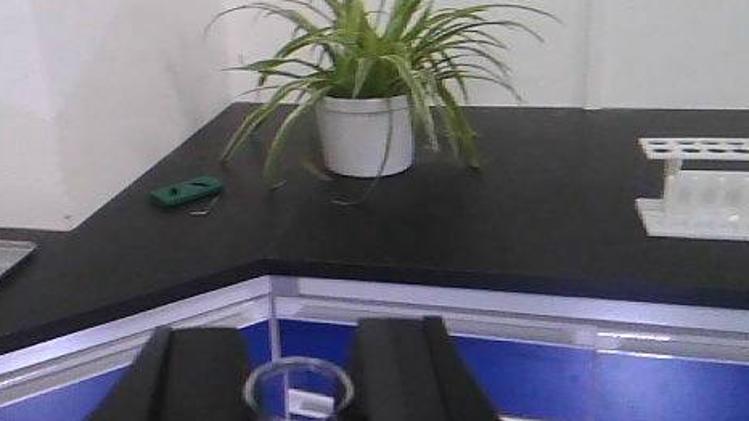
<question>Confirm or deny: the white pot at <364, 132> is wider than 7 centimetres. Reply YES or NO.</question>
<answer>YES</answer>
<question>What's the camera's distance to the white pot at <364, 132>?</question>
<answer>About 1.192 metres</answer>
